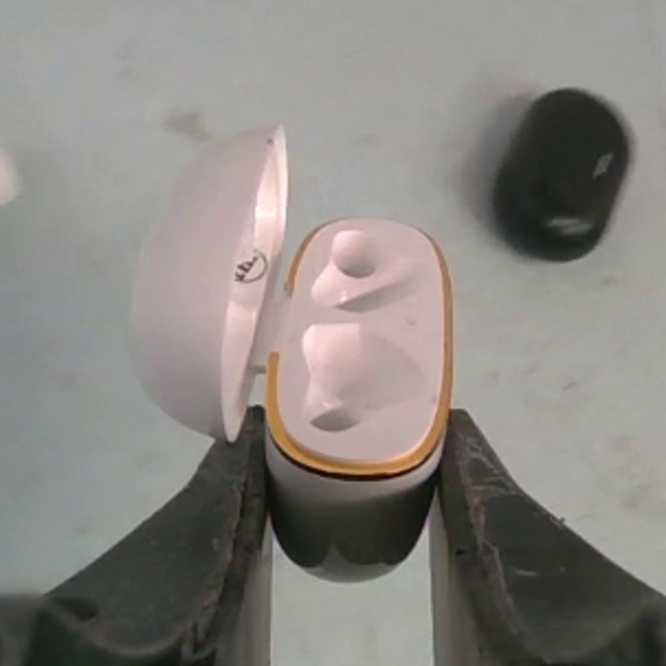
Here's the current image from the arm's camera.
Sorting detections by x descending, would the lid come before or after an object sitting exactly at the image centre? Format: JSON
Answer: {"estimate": "after"}
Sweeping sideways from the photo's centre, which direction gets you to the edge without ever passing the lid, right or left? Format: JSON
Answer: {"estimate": "right"}
